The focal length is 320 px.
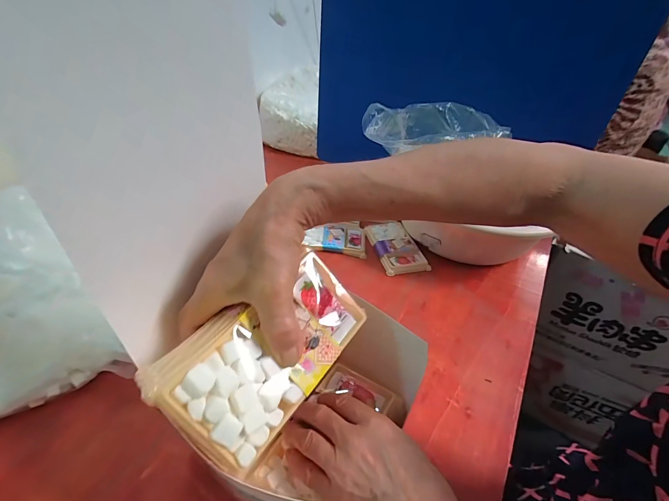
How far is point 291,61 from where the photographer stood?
4.424 ft

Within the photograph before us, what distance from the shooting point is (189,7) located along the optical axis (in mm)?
1217

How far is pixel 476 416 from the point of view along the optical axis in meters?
0.37

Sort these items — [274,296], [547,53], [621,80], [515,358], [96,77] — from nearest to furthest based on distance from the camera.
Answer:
[274,296], [515,358], [547,53], [621,80], [96,77]

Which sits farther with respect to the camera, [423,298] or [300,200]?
[423,298]

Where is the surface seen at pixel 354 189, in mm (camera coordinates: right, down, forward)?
(13, -40, 210)

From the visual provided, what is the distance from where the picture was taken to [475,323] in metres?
0.47

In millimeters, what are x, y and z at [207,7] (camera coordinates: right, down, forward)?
(-477, -912, 1207)

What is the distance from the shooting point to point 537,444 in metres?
0.99

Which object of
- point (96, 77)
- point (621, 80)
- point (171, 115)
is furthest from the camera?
point (171, 115)

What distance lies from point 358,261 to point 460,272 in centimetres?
17.9

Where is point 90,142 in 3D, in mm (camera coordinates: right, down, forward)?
(-1130, -499, 1489)

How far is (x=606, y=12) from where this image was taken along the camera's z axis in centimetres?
43.3

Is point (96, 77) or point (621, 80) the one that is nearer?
point (621, 80)

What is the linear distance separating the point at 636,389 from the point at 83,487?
1.10 m

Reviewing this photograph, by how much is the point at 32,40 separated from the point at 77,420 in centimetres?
156.3

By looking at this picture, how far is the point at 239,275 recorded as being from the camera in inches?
7.96

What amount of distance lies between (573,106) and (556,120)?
36 millimetres

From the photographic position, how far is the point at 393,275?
538 millimetres

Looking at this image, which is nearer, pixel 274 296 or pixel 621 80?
pixel 274 296

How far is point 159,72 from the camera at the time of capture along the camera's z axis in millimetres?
1410

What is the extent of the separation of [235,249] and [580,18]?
544 mm

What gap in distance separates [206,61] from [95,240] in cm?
92.4
